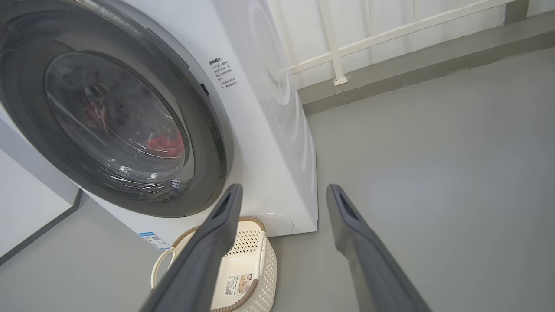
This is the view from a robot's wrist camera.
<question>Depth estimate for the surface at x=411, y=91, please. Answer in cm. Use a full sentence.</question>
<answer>The camera is separated from the surface at x=411, y=91 by 96.2 cm.</answer>
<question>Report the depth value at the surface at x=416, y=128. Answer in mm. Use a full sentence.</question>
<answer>Seen from the camera, the surface at x=416, y=128 lies at a depth of 766 mm.</answer>
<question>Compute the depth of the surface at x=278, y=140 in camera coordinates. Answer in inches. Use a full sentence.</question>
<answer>Along the camera's viewing axis, the surface at x=278, y=140 is 16.2 in out.</answer>
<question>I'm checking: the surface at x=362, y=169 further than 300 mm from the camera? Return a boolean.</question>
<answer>true</answer>
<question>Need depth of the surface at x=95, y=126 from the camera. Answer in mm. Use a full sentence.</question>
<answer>Relative to the camera, the surface at x=95, y=126 sits at a depth of 473 mm.</answer>
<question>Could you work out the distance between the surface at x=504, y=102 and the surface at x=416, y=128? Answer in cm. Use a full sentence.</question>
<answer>Going straight from the surface at x=504, y=102 to the surface at x=416, y=128 covers 29.1 cm.</answer>
